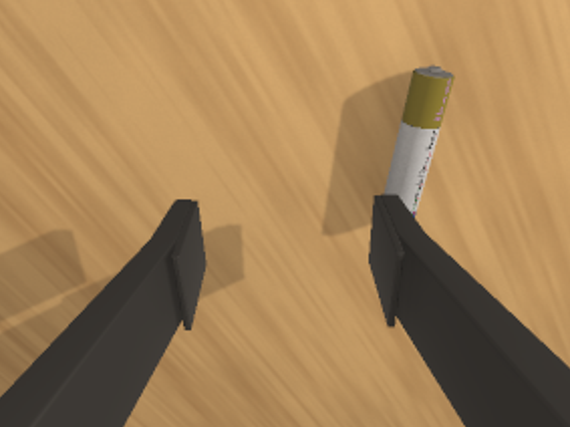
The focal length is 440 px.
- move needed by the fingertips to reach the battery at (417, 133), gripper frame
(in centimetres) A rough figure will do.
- For the tool tip to get to the battery at (417, 133), move it 3 cm right, 2 cm up and 1 cm forward.
